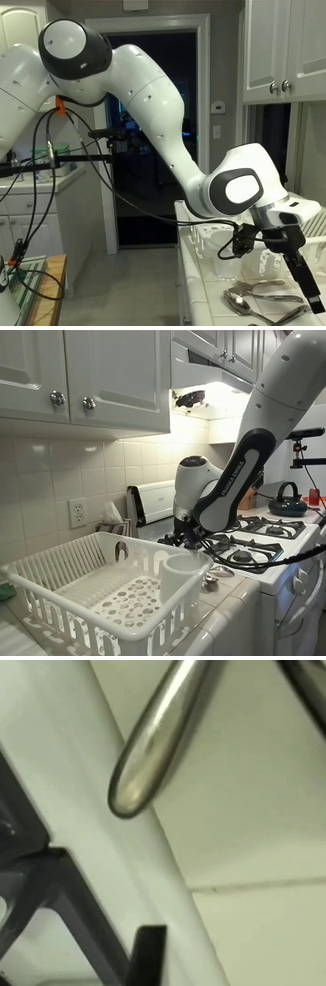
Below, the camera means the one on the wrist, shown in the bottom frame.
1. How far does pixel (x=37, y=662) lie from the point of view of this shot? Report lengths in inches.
7.8 inches
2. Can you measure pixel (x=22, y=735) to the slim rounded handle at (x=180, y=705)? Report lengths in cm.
5.9 centimetres
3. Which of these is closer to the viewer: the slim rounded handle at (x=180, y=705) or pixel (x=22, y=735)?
the slim rounded handle at (x=180, y=705)
